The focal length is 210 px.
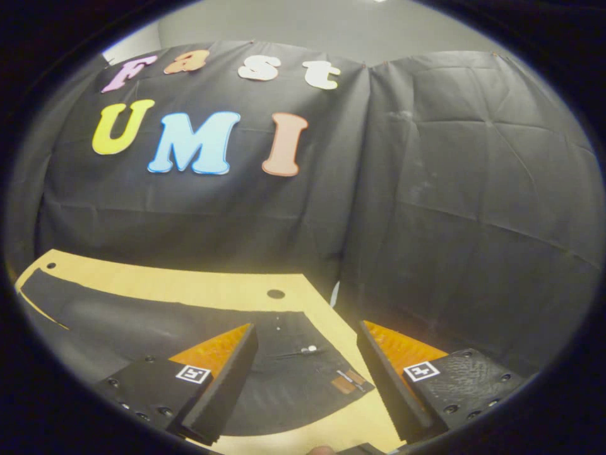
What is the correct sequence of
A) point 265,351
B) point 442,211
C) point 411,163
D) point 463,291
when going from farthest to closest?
point 411,163
point 442,211
point 463,291
point 265,351

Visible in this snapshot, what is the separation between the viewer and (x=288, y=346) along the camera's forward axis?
0.325 meters

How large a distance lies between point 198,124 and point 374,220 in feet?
2.871

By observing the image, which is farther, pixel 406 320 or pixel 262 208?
pixel 262 208

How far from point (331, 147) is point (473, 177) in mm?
649

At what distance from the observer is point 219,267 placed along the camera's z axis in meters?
0.814

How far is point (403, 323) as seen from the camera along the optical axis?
61.0 cm

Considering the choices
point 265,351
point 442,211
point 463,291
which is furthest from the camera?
point 442,211

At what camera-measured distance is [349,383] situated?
0.771ft

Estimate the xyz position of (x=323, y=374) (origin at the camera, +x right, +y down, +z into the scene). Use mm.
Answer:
(33, 281, 256)

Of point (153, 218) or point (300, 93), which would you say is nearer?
point (153, 218)

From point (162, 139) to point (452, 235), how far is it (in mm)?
1154

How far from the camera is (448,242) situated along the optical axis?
54.8cm

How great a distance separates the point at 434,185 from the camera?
611mm

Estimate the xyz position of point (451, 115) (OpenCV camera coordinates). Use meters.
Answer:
(0.590, -0.519, 0.520)

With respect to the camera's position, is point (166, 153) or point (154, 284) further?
point (166, 153)

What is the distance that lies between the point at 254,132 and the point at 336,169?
0.422 m

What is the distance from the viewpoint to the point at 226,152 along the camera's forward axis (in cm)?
72.1

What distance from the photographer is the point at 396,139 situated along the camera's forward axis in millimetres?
765

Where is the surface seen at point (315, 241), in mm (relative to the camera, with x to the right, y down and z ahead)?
(62, 77, 965)

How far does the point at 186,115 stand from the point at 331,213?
2.763ft

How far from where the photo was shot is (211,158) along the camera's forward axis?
70.2cm

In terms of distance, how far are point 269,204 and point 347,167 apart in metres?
0.427
